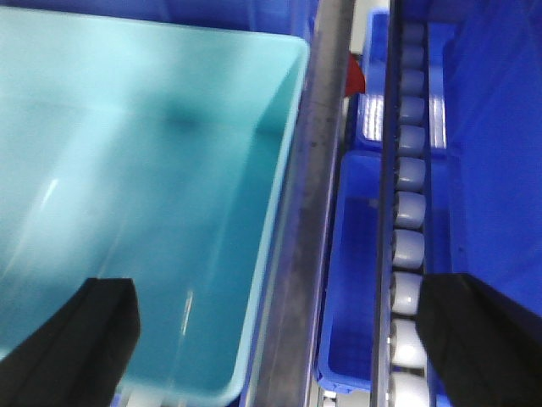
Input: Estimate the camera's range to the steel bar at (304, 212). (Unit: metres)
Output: 0.32 m
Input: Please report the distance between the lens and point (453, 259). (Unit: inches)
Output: 13 in
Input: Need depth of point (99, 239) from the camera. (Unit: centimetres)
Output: 33 cm
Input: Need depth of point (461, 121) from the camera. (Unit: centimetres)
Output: 38 cm
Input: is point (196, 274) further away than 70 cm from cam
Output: No
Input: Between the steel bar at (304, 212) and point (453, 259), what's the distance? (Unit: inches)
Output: 5 in
